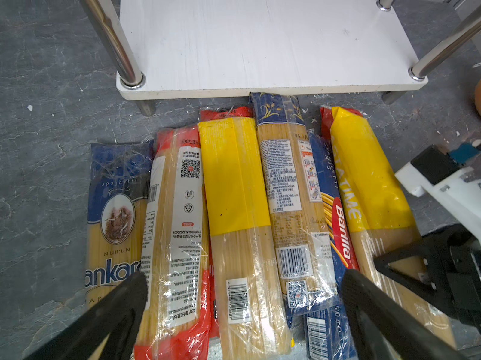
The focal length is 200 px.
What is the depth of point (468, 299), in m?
0.174
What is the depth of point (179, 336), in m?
0.209
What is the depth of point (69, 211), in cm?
26.7
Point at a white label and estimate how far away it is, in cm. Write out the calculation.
Location: (282, 190)
Opposite edges: (274, 139), (285, 211)
Size in the image = √((285 - 274)² + (211 - 139)²) = 73 px
Actual size ≈ 8.8 cm
Depth = focal length · actual size / size in the image = 200 · 8.8 / 73 = 24.1 cm
